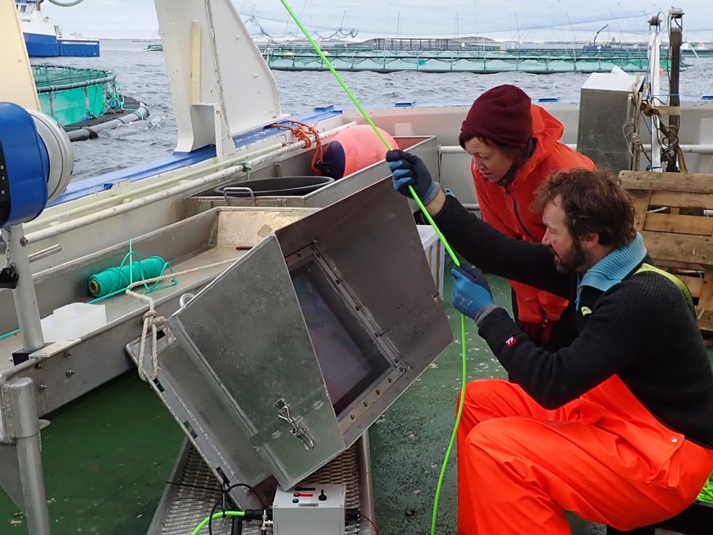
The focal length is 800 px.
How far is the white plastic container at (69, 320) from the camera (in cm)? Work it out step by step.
Edges: (41, 328), (106, 315)
True size ≈ 22.1 cm
Size in pixels = √((106 − 41)² + (328 − 315)²) = 66 px
Depth = focal length × true size ÷ size in pixels = 800 × 22.1 ÷ 66 = 267.9 cm
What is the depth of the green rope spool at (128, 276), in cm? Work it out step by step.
Edges: (89, 292), (167, 262)
True size ≈ 35.6 cm
Size in pixels = √((167 − 89)² + (292 − 262)²) = 84 px
Depth = focal length × true size ÷ size in pixels = 800 × 35.6 ÷ 84 = 339.0 cm
